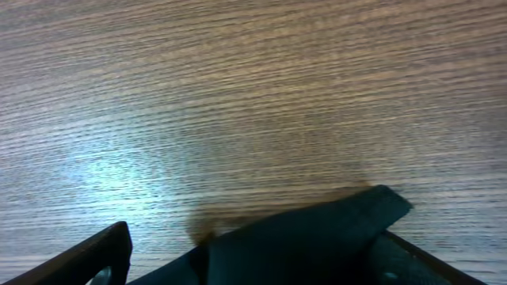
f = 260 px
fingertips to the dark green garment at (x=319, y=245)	27 millimeters.
